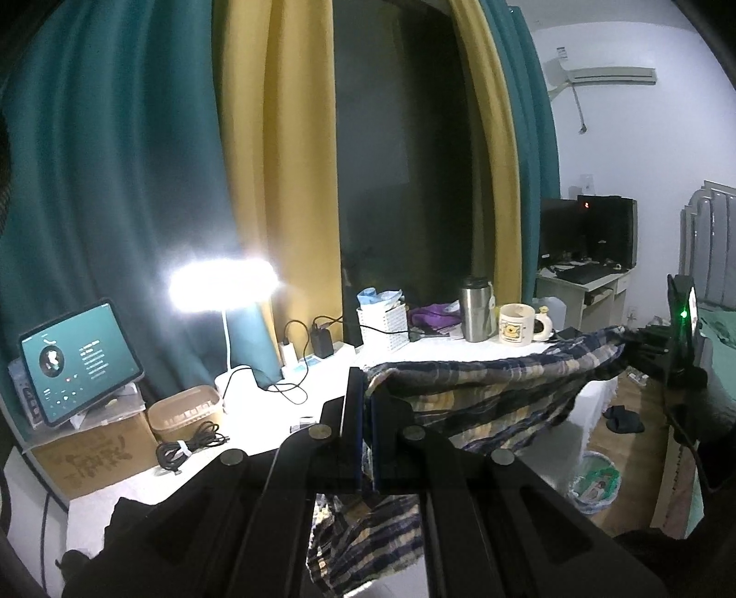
Range to point (192, 254)? Give it in centimeters. Roughly is fine.
Answer:
It's about 42 cm away.
Along the optical axis, what's the offset from point (265, 283) to point (370, 342)? Give it in centimeters. Roughly is fine.
Answer:
It's 27 cm deeper.
Let me know the depth of point (319, 136). Give it in centimeters. Roughly is fine.
Answer:
53 cm.
Which is farther from the spot the photo was taken from, point (265, 276) or point (392, 202)?
Answer:
Farther: point (392, 202)
Give an estimate of the distance between point (233, 426) and point (265, 276). Give it in centimeters. Roughly is fine.
Answer:
About 31 cm apart.
How far is point (233, 426) from me, looking through this camera? Give it in centimeters. Roughly is fine.
Answer:
Its depth is about 48 cm.
